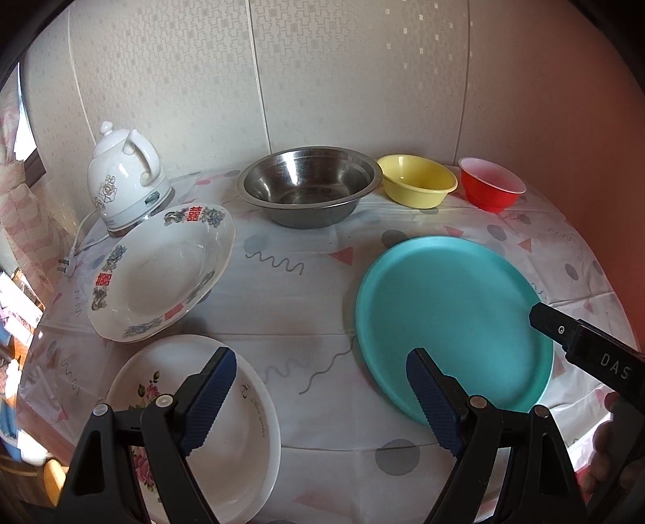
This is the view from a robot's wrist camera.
**Question:** Give the 3D distance separating the surface at 424,202 and the surface at 496,378.
**Answer:** about 0.226 meters

**Question:** The surface at 353,82 and the surface at 395,377: which of them is farther from the lens?
**Answer:** the surface at 353,82

**Question:** Need to know the nearer one: the surface at 424,202 or the surface at 496,378.
**Answer:** the surface at 496,378

**Question:** Report the depth value at the surface at 351,429.
**Answer:** about 0.147 meters

**Question:** Depth to the surface at 349,113, please.
**Answer:** about 0.376 meters

**Question:** What's the camera's distance to the surface at 255,363?
**Answer:** about 0.184 meters

**Question:** Now find how far the surface at 349,113 is from the surface at 351,429.
**Answer:** about 0.469 meters

**Question:** Any idea how far the surface at 353,82 is from the surface at 255,363?
**Answer:** about 0.451 meters

